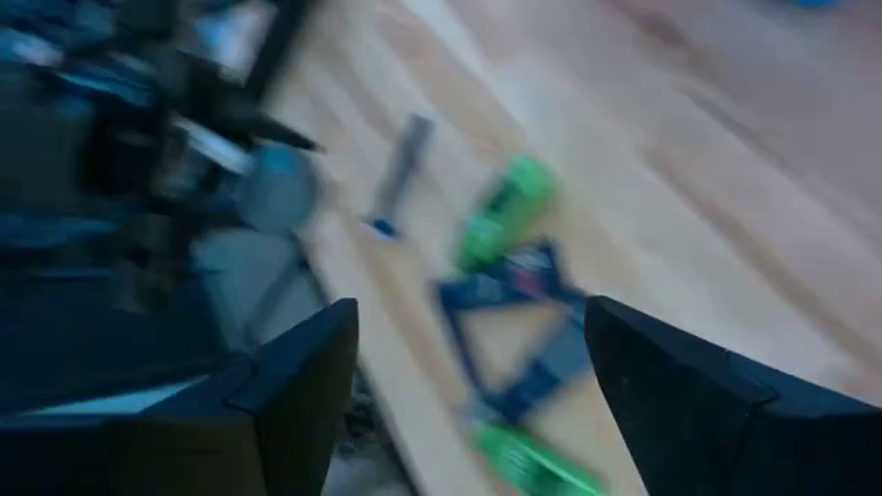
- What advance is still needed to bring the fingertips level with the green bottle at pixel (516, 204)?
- That'd be 20.9 centimeters.
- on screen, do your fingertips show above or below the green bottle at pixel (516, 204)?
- The fingertips appear below the green bottle at pixel (516, 204) in the camera image.
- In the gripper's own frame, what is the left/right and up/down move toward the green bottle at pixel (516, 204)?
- To center the green bottle at pixel (516, 204) on the tool axis, the gripper moves 4.1 centimeters to the right and 2.6 centimeters down.
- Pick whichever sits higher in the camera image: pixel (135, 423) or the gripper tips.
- The gripper tips are higher in the camera image.
